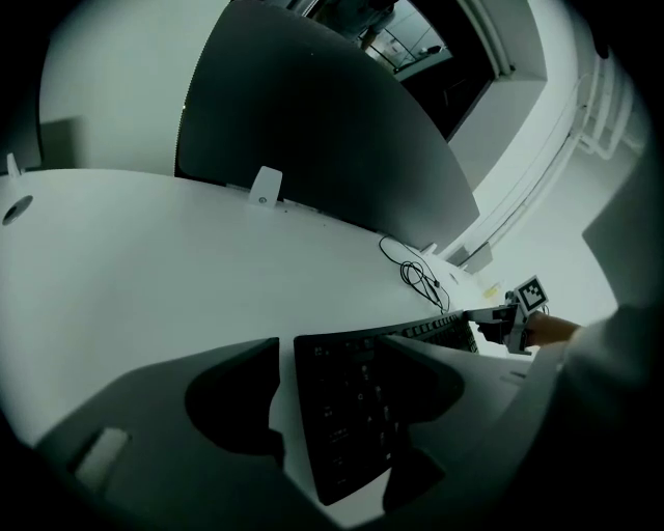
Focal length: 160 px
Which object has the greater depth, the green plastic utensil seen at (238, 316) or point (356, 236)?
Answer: no green plastic utensil in view
Judging from the image, how far is point (287, 329) from the dark curved divider panel seen at (312, 146) (millimetres)? Just the number.
Answer: 230
